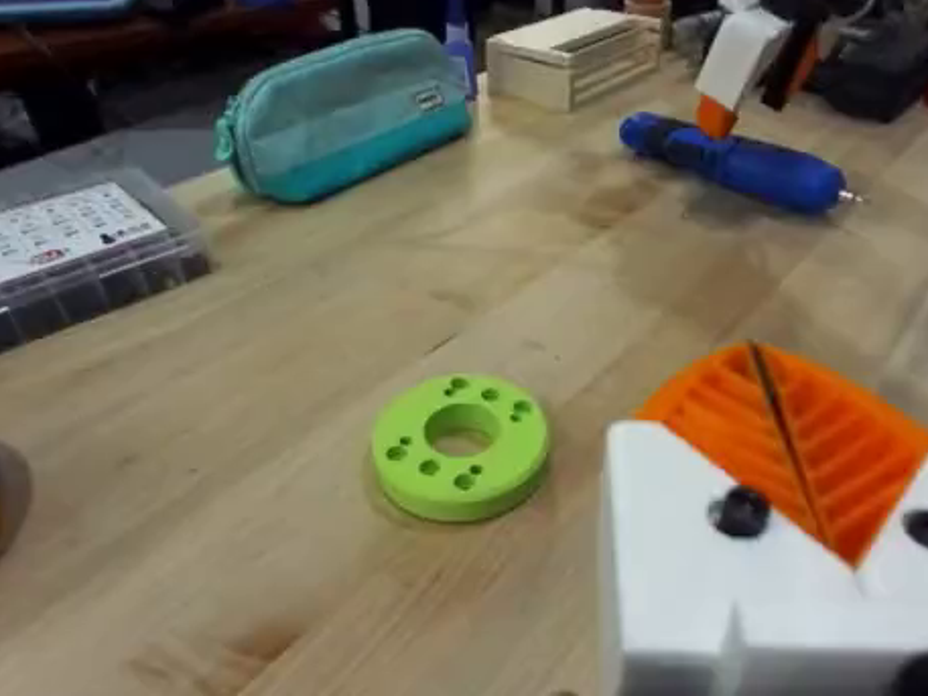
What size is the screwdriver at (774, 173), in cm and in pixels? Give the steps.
Physical size ≈ 22.3 cm
Endpoints: (621, 123), (860, 202)
Size in the image = √((860 - 621)² + (202 - 123)²) = 252 px
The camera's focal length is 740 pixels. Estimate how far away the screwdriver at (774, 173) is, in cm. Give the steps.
Depth = focal length × physical size / size in the image = 740 × 22.3 / 252 = 65.5 cm
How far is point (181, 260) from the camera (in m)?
0.498
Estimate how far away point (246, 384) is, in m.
0.427
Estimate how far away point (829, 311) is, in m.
0.507
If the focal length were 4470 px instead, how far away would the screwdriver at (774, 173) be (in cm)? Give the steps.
Depth = focal length × physical size / size in the image = 4470 × 22.3 / 252 = 395.6 cm
